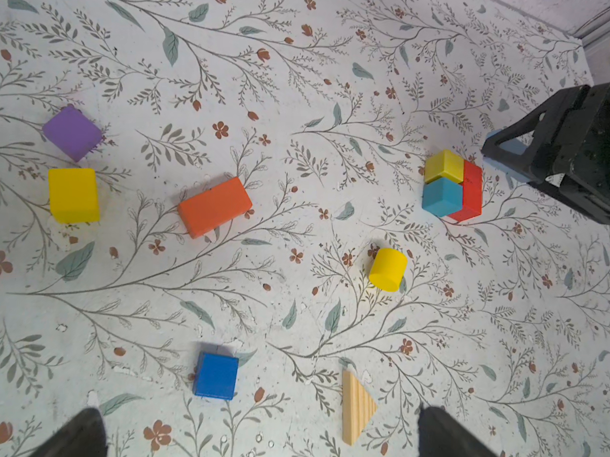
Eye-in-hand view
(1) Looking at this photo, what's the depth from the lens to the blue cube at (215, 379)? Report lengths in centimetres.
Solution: 25.6
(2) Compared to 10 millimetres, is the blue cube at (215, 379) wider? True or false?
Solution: true
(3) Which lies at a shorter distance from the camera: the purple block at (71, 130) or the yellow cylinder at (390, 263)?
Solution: purple block
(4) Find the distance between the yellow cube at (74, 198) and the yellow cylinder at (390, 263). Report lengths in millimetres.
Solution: 277
